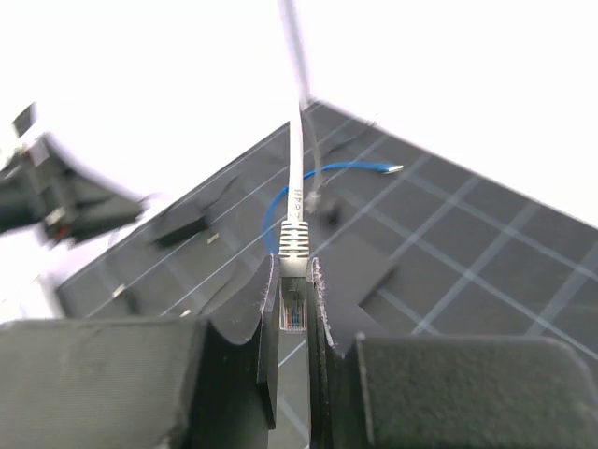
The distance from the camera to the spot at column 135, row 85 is 26.3 inches.
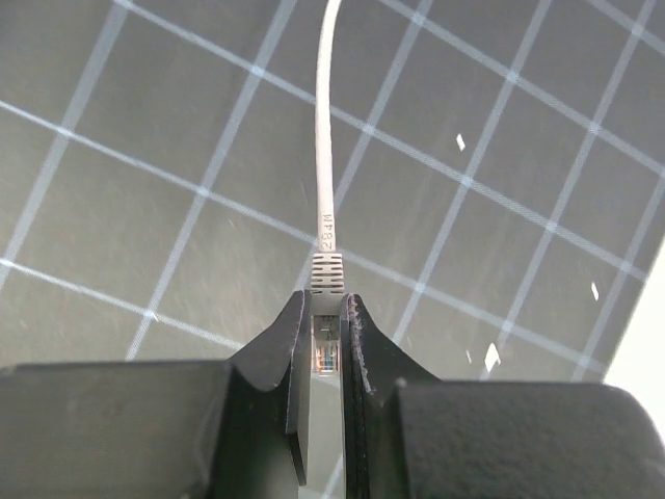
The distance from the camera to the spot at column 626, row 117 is 16.4 inches.
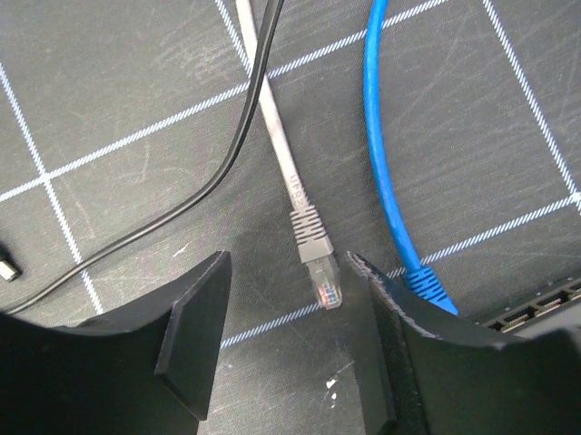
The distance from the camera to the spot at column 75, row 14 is 6.5 inches.
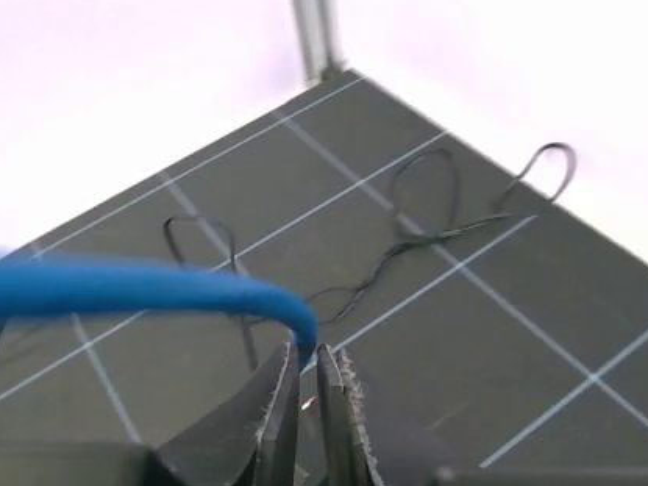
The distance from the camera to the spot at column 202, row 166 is 19.1 inches.
